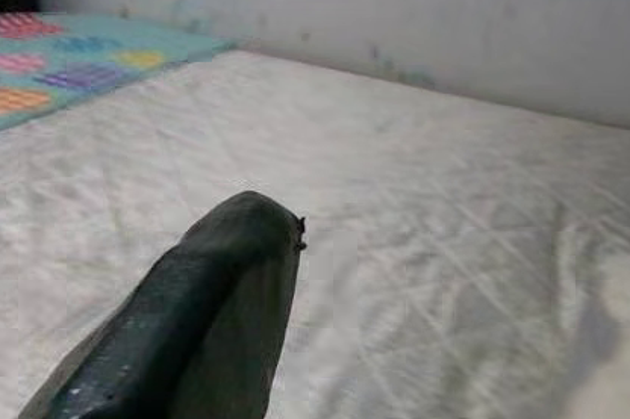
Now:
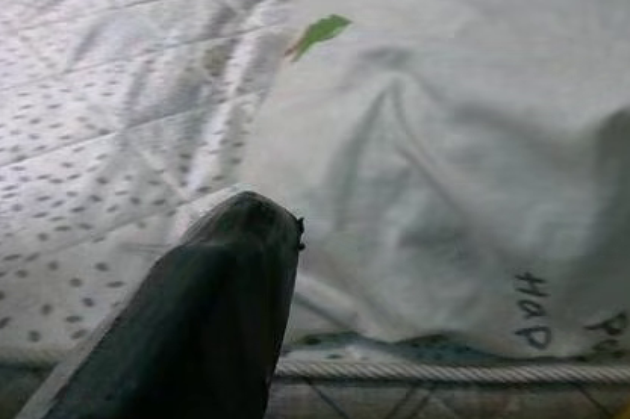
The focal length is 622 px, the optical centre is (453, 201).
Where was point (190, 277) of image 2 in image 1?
on the gripper
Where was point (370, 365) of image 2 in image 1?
out of view
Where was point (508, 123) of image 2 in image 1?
out of view
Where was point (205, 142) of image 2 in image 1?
out of view
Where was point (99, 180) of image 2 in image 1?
out of view
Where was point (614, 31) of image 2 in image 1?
out of view
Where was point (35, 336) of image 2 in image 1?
out of view
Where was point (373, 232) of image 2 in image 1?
out of view
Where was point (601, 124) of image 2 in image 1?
out of view
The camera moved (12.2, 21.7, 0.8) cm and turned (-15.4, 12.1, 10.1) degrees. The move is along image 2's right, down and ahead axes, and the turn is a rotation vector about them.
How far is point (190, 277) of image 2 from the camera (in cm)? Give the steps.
Same point in image 1: it moves with the camera, so can't triangulate
Estimated depth ≈ 6.9 cm
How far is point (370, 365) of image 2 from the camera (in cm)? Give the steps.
Same point in image 1: out of view, so can't triangulate
Estimated depth ≈ 34.8 cm
